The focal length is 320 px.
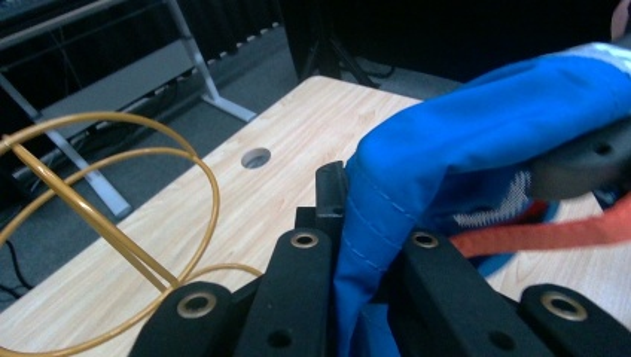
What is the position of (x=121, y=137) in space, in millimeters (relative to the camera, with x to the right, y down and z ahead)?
(-1097, -231, 1822)

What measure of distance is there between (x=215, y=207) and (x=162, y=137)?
5.684 feet

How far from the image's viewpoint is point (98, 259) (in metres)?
0.434

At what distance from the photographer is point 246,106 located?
1792 millimetres

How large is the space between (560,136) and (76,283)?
20.44 inches

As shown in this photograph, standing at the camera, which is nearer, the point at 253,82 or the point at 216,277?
the point at 216,277

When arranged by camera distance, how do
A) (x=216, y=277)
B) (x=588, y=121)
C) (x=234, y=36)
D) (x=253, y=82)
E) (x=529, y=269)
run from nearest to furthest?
(x=588, y=121), (x=529, y=269), (x=216, y=277), (x=253, y=82), (x=234, y=36)

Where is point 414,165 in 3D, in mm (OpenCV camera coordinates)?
(24, -3, 78)

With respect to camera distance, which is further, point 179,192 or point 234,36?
point 234,36

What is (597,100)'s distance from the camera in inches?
2.78

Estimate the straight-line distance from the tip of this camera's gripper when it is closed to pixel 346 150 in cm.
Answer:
38.6

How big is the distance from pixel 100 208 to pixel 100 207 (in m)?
0.015

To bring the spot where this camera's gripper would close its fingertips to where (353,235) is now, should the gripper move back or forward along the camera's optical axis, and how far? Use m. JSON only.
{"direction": "back", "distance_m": 0.040}

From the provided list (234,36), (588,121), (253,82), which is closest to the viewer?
(588,121)

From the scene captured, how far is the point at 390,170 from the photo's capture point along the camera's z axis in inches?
3.12

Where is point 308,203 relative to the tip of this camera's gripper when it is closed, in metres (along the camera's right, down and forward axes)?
(-0.018, 0.027, 0.323)

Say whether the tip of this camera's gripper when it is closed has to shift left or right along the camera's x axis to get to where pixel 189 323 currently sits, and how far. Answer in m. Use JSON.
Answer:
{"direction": "left", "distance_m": 0.031}

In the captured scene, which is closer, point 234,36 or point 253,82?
point 253,82

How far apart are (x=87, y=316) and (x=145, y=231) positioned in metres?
0.121

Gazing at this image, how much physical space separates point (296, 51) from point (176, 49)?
0.624 m

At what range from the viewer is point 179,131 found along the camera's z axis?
1.761 metres

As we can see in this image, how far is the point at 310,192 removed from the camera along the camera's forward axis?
44.8cm

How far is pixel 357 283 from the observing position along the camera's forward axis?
7.3cm

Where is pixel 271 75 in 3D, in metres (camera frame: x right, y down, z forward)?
(-0.263, -0.638, 1.993)

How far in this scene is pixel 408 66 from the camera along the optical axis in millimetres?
1613

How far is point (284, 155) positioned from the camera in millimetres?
513

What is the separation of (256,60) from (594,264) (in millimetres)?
2189
